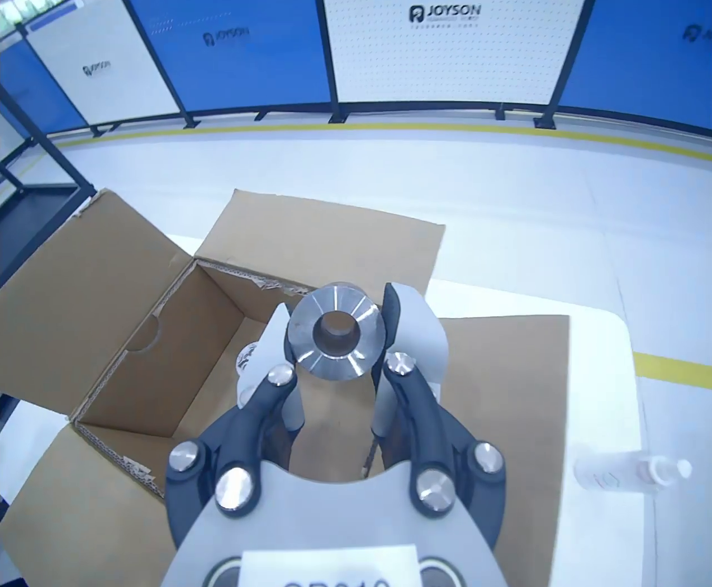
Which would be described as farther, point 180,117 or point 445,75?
point 180,117

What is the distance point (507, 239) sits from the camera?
1336 millimetres

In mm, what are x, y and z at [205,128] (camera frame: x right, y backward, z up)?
(-1378, -2382, 1501)

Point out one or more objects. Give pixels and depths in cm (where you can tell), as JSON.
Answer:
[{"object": "white label", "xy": [330, 566], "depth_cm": 5.0}, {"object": "white panels", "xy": [452, 49], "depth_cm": 162.8}, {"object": "steel ring", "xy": [361, 335]}]

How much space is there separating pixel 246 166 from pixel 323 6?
3.707 feet

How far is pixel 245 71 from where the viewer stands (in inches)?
78.13

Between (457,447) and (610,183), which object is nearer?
(457,447)

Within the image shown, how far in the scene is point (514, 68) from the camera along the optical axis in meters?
1.633

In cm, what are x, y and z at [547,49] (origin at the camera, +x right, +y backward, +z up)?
(115.2, -149.2, 145.9)

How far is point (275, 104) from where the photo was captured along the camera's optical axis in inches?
85.76

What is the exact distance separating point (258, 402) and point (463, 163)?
6.436 ft

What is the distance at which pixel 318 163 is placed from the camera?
1.871m

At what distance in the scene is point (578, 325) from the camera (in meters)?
0.407

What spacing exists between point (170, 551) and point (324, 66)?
2.476m

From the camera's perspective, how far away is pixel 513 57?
1.580 m

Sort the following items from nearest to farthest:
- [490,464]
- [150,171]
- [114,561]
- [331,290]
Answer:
[490,464] → [331,290] → [114,561] → [150,171]

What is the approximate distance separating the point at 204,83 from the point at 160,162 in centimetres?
75.6

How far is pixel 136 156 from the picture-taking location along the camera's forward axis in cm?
228.2
